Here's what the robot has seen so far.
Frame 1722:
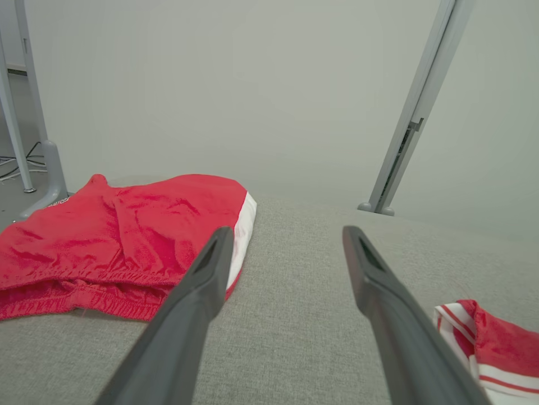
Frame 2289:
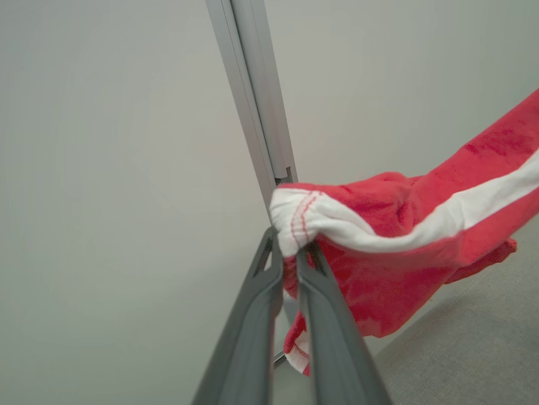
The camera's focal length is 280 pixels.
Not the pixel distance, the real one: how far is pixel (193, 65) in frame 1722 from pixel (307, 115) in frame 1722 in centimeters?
31.3 cm
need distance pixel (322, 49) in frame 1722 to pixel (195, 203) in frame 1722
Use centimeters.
51.3 cm
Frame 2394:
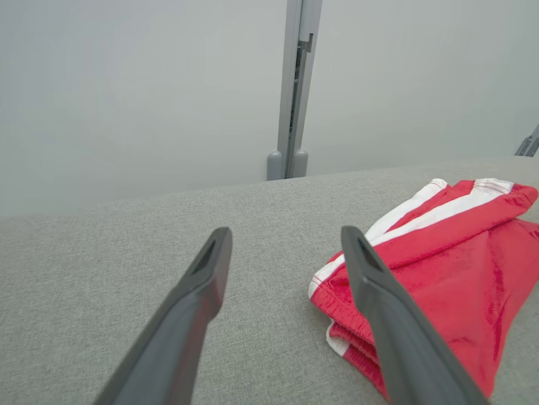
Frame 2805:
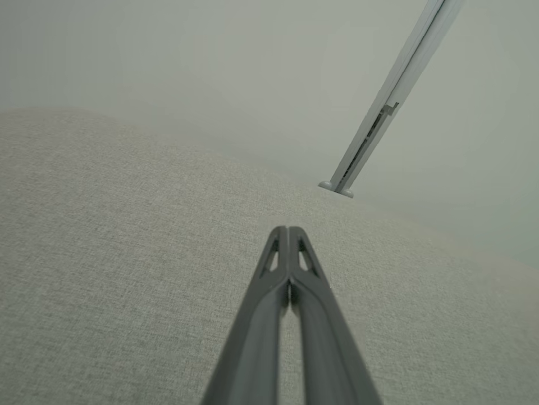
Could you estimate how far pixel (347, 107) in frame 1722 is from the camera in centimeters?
70.9 cm
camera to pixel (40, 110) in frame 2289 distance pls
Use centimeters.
29.4 cm
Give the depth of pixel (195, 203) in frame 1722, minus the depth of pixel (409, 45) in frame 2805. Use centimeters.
-22.8 cm
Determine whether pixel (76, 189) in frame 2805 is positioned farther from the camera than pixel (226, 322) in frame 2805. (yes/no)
Yes
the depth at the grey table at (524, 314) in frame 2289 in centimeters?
28.5 cm
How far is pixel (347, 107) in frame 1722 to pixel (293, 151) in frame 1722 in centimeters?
18.2 cm
